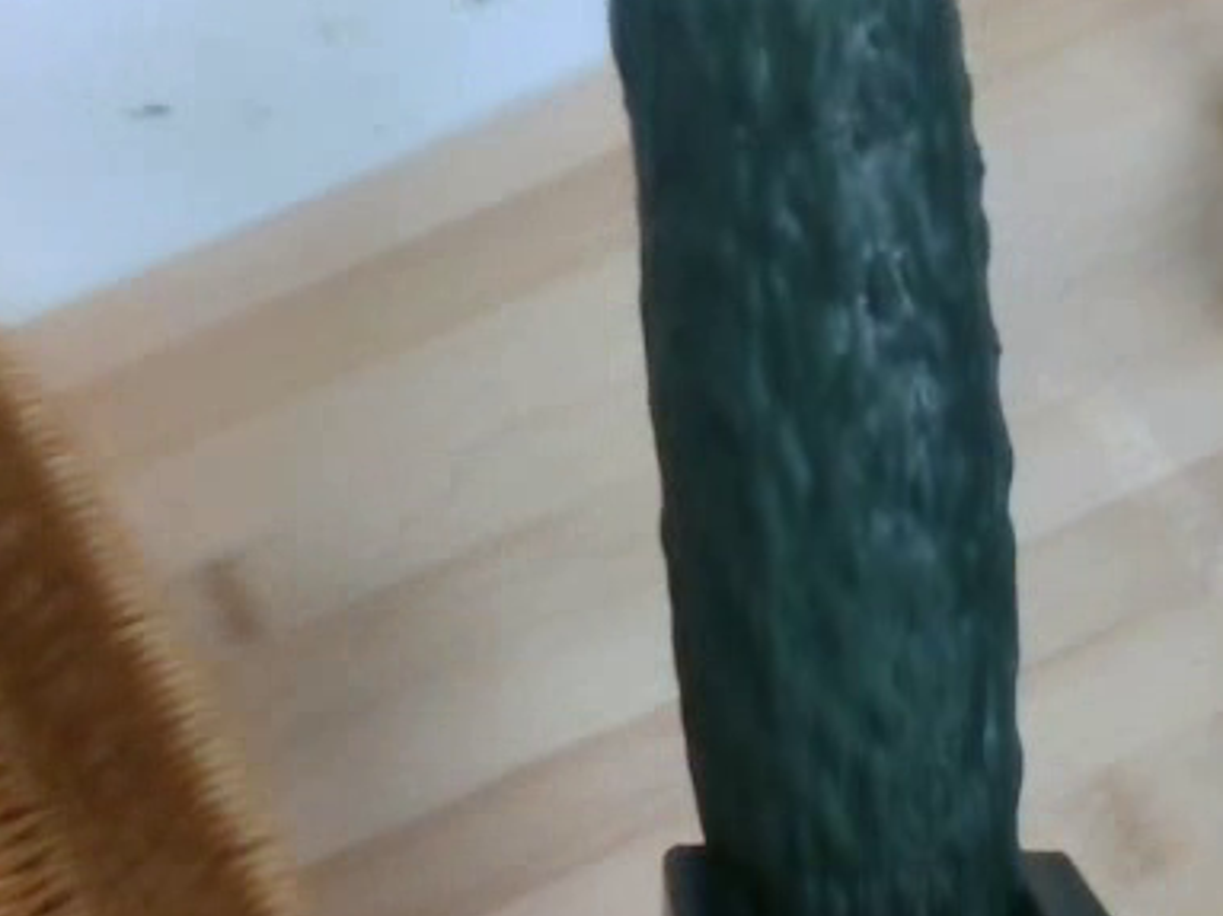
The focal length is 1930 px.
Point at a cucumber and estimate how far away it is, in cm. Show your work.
Location: (783, 4)
Edges: (668, 563), (1011, 526)
Apparent size = sqrt((1011 - 668)^2 + (563 - 526)^2) = 345 px
Physical size ≈ 2.8 cm
Distance = focal length * physical size / apparent size = 1930 * 2.8 / 345 = 15.7 cm
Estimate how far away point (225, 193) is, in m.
0.434
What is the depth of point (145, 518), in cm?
41.2
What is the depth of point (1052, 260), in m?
0.412
